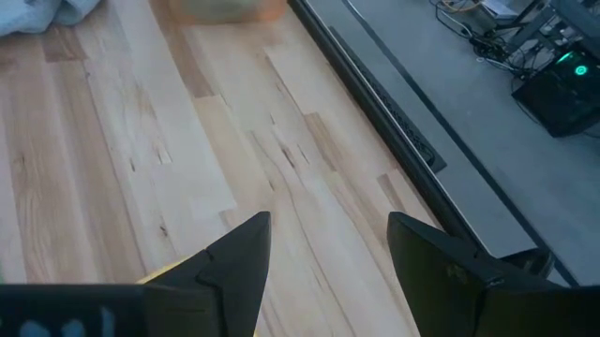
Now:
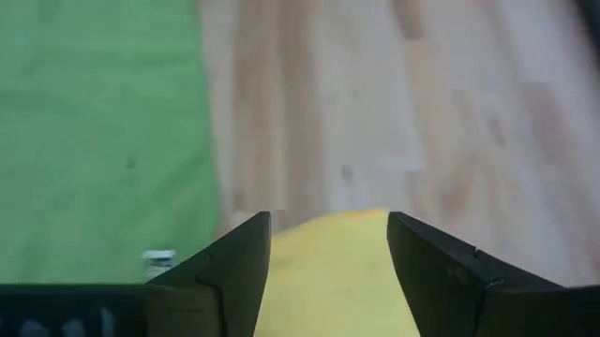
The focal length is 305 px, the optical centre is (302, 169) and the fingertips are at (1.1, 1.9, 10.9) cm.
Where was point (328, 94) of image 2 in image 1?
[128, 158]
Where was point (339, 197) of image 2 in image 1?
[158, 255]
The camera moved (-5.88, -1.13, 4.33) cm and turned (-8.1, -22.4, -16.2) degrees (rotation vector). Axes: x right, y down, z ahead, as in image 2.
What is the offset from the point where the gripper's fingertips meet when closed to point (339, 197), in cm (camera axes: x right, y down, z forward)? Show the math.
In image 1: (158, 255)
Lens distortion: small
Without the rotation = (158, 255) rotated by (8.1, 22.4, 16.2) degrees = (277, 181)
Shift in x = 277 - 339 = -62 px
Pixels from centre = 277 - 302 = -25 px
Depth = (focal length · move right - pixels from centre · move ahead) / shift = (305 · (-5.88) - (-25) · 4.33) / (-62) = (-1793.4 - (-108.25)) / (-62) = -1685.15 / (-62) = 27.2 cm
Right of the camera = (x - centre x) · depth / focal length = (339 - 302) · 27.2 / 305 = 3.3 cm
Down from the camera = (y - centre y) · depth / focal length = (197 - 169) · 27.2 / 305 = 2.5 cm
Offset = (right, down, depth) - fingertips = (3.3, 2.5, 27.2) - (1.1, 1.9, 10.9) = (2.2, 0.6, 16.3) cm
Between the fingers? no
